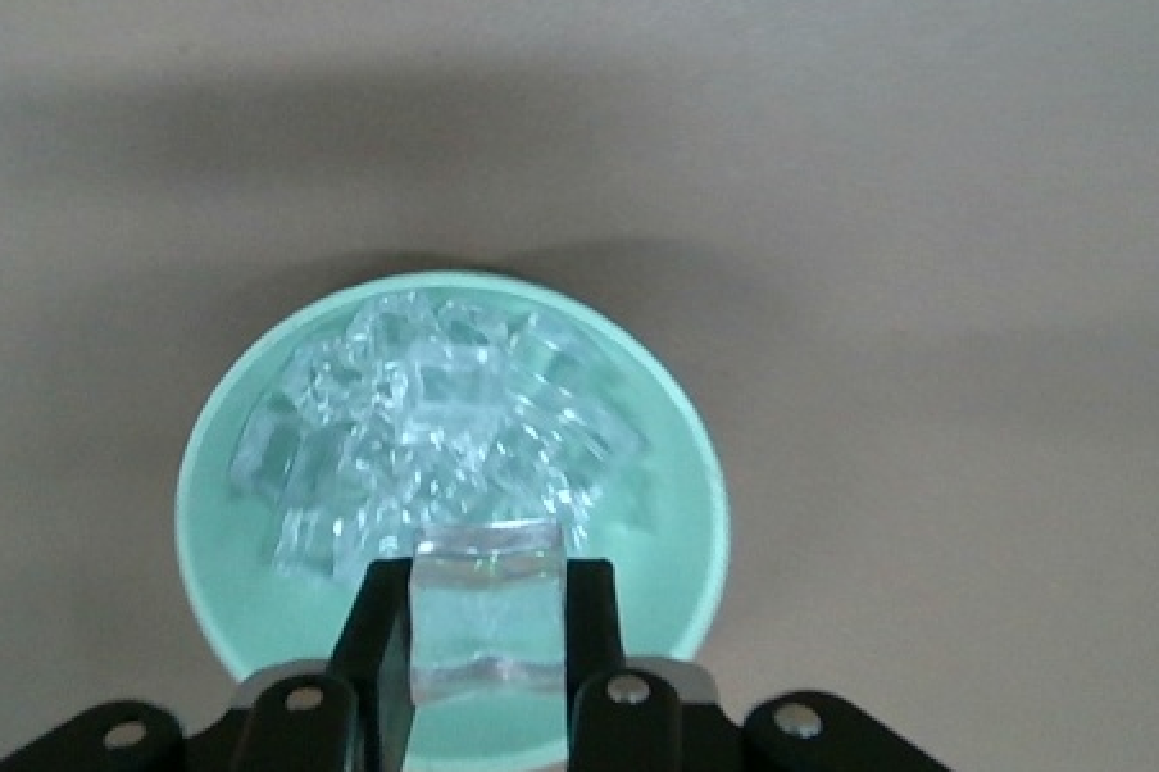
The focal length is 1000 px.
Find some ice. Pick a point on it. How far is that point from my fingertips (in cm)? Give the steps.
Where the fingertips would meet: pixel (489, 614), depth: about 16.4 cm
Ice: pixel (488, 583), depth: about 14.7 cm
Forward = object depth - fingertip depth = 14.7 - 16.4 = -1.7 cm
Right of the fingertips: about 0.1 cm
Down from the fingertips: about -1.1 cm
Distance = sqrt(forward^2 + right^2 + down^2) = sqrt((-1.7)^2 + 0.1^2 + (-1.1)^2) = 2.0 cm
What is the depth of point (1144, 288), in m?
0.284
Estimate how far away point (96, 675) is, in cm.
31.1
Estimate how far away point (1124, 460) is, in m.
0.296
